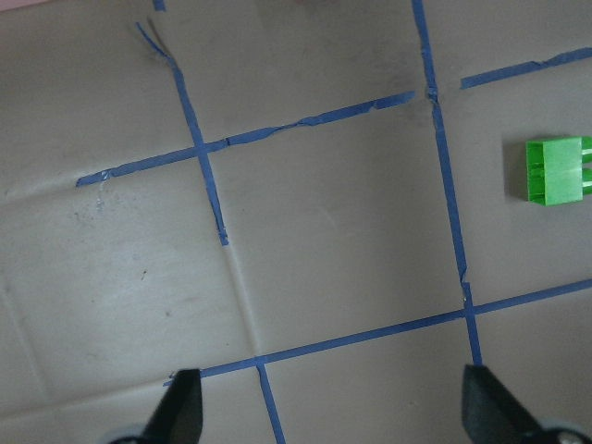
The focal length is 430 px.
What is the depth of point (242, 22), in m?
0.411
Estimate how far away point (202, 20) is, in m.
0.411
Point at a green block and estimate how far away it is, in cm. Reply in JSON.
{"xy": [558, 178], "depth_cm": 41.1}
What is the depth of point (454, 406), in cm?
49.9
